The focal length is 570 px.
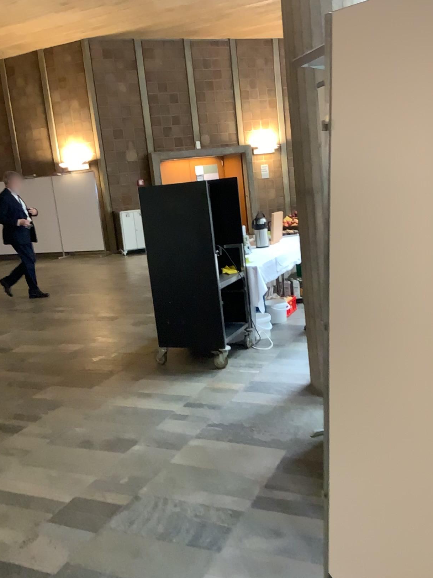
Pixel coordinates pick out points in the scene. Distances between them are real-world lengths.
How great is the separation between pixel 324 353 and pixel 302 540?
1.53 meters

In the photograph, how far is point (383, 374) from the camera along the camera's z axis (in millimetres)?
1513

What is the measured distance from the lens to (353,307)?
5.24ft

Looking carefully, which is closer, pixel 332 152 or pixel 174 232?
pixel 332 152

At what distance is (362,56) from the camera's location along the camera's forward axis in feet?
4.59

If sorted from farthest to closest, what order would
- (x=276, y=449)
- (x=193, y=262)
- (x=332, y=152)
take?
1. (x=193, y=262)
2. (x=276, y=449)
3. (x=332, y=152)

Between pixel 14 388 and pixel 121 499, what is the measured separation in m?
2.14

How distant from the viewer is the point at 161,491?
9.48 ft

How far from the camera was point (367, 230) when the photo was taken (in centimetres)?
148

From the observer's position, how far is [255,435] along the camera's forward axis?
3.39 metres

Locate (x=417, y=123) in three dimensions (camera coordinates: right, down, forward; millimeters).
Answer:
(447, -367, 1252)

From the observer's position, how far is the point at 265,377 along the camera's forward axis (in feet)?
14.3

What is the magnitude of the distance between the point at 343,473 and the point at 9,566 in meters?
1.56

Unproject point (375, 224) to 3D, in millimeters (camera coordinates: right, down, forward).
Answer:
(405, -163, 1444)

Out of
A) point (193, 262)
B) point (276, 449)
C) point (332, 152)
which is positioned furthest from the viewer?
point (193, 262)

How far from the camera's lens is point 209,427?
3564mm

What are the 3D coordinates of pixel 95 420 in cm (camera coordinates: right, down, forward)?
(-82, 88, 386)

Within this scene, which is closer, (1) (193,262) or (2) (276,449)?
(2) (276,449)

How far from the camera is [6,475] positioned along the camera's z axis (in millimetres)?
3250

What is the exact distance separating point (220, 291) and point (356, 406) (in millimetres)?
3239

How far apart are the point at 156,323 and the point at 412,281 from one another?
3.66 metres

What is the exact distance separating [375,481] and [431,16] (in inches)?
47.4
